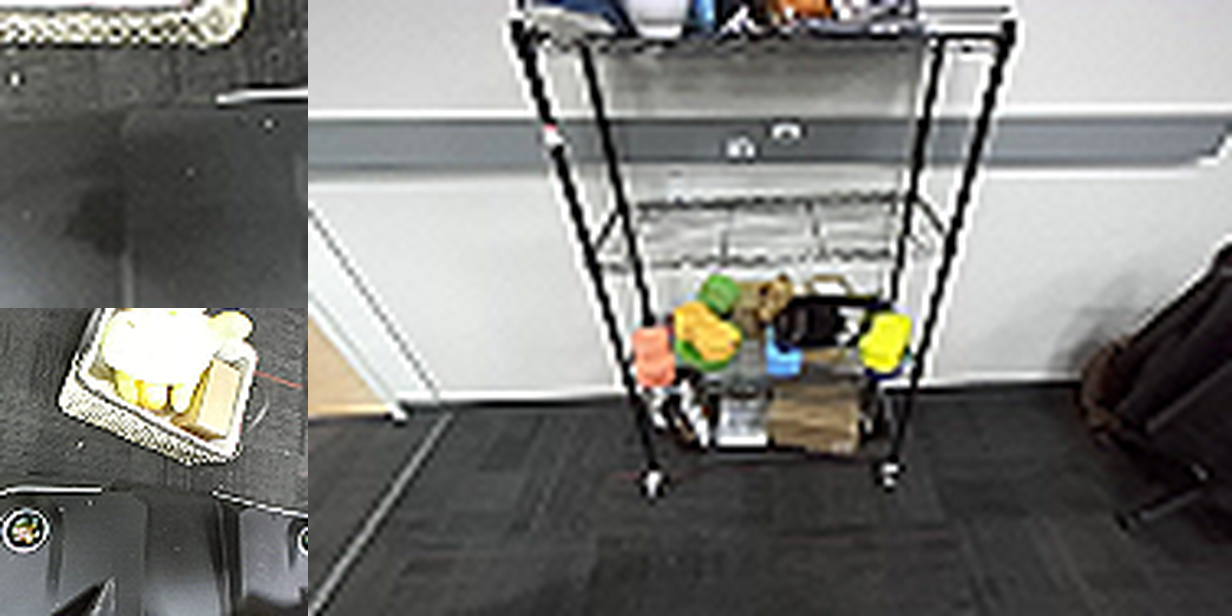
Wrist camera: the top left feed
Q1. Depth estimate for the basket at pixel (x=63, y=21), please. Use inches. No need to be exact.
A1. It's roughly 24 inches from the lens.

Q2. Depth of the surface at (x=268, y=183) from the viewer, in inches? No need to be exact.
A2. 16 inches, roughly.

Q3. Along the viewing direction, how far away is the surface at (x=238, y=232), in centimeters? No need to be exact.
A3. 40 centimeters, roughly.

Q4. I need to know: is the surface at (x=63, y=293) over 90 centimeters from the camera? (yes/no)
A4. no

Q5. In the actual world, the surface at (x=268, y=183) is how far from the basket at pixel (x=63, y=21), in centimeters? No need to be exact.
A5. I get 33 centimeters.

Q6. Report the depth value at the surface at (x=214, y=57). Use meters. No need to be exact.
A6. Its depth is about 0.69 meters.

